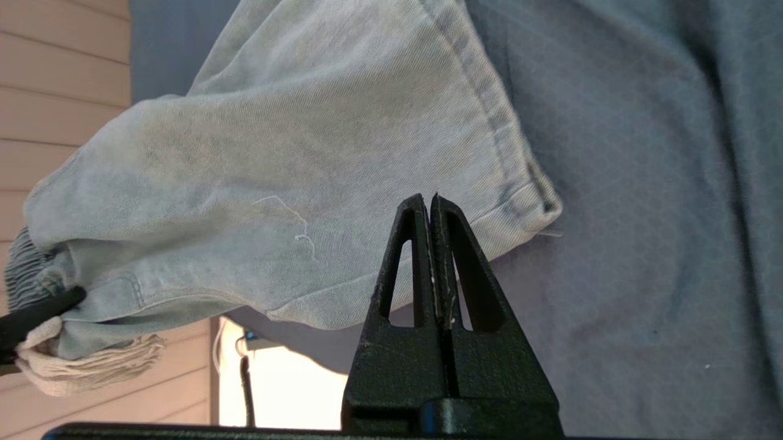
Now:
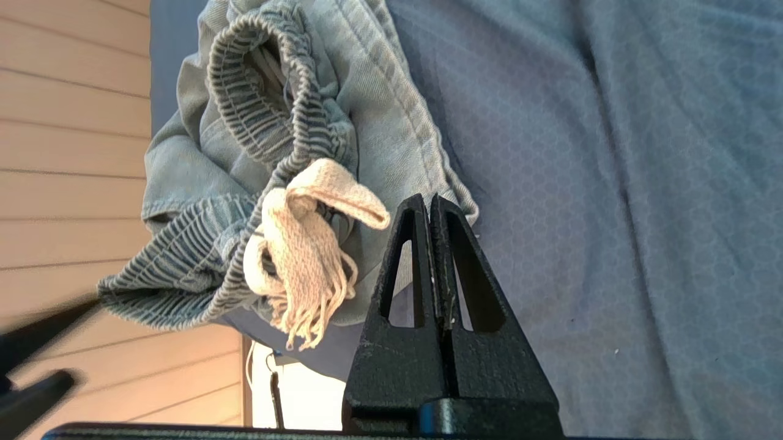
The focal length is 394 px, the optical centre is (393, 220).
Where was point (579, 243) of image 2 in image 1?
[671, 253]
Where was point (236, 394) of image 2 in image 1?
[202, 379]
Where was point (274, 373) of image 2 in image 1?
[244, 357]
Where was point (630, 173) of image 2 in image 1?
[748, 184]
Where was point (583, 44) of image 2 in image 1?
[695, 40]
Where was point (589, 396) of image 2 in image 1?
[665, 409]
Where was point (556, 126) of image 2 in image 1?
[652, 128]
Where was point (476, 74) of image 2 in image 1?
[557, 63]
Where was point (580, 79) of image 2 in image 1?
[688, 78]
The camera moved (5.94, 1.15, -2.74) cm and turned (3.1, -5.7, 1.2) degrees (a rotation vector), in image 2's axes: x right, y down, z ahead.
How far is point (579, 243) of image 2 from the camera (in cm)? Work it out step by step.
Match in image 1: (671, 253)
Lens distortion: small
With the camera's turn undone = (671, 253) rotated by (-3.1, 5.7, -1.2) degrees = (737, 271)
Parallax in x = 737 − 579 = 158 px
Pixels from centre = 737 − 393 = 344 px
Depth = (focal length × move right − pixels from centre × move ahead) ÷ parallax = (394 × 5.94 − 344 × (-2.74)) ÷ 158 = (2340.36 − (-942.56)) ÷ 158 = 3282.92 ÷ 158 = 20.8 cm
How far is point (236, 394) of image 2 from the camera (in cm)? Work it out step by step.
Match in image 1: (202, 379)
Lens distortion: small
With the camera's turn undone = (202, 379) rotated by (-3.1, 5.7, -1.2) degrees = (248, 401)
Parallax in x = 248 − 236 = 12 px
Pixels from centre = 248 − 393 = -145 px
Depth = (focal length × move right − pixels from centre × move ahead) ÷ parallax = (394 × 5.94 − (-145) × (-2.74)) ÷ 12 = (2340.36 − 397.3) ÷ 12 = 1943.06 ÷ 12 = 161.9 cm
